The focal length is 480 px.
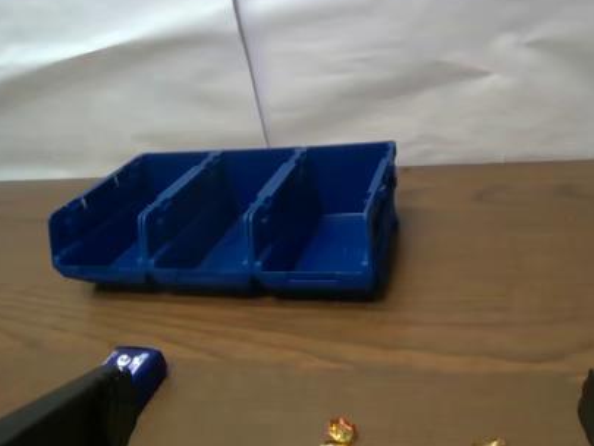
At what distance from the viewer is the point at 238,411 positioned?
321 mm

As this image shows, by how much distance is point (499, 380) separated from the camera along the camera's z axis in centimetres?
29.1

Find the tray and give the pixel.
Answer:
[233,219]

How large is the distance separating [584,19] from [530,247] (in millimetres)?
250

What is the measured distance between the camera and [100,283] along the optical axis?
0.498 metres

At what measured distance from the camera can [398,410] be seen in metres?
0.292

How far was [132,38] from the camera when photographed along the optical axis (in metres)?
0.633

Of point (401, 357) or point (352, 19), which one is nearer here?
point (401, 357)

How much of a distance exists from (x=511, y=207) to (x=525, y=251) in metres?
0.082

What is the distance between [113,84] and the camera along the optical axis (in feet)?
2.220

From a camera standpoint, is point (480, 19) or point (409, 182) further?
point (409, 182)

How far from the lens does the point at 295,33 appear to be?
1.829ft

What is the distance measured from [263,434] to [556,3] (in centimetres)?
47.8

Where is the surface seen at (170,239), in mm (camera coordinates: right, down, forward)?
(-111, 15, 450)

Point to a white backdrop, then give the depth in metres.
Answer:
(484,43), 0.494 metres

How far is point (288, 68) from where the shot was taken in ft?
1.909

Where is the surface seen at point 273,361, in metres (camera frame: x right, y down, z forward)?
(-0.016, 0.101, 0.354)

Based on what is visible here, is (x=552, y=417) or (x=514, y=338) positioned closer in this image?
(x=552, y=417)

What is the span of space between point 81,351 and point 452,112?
17.43 inches
